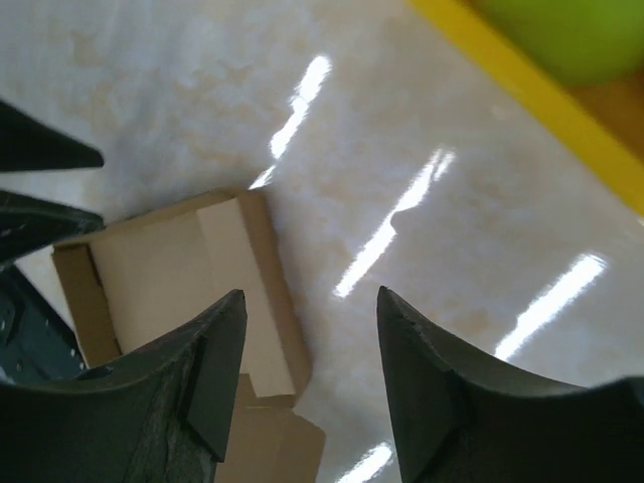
what depth is the yellow tray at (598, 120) at
(Unit: inches) 5.2
How much do the fingers need to go left or right to get in line with the green fruit? (Unit: inches) Use signs: + is left. -3.7
The box at (137, 277) sits on which side of the fingers, left or right? left
For this image, determine the depth of the box at (137, 277). (Unit: inches) 13.2
Am I to the right of the yellow tray, meaning I should slide left? (Y/N) N
